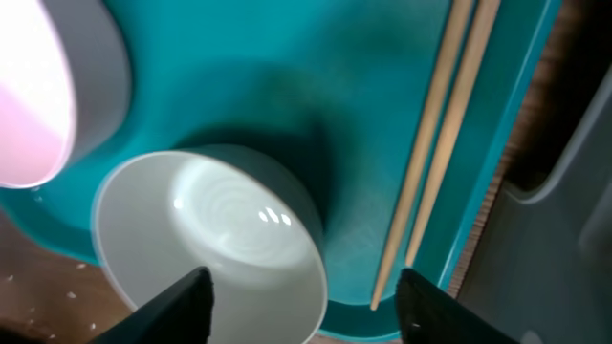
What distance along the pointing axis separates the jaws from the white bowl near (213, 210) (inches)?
3.5

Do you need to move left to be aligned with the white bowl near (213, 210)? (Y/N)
Y

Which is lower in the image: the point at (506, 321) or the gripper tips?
the point at (506, 321)

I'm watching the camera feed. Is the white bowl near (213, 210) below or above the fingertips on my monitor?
above

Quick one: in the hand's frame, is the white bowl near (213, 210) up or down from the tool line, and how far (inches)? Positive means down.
1.1

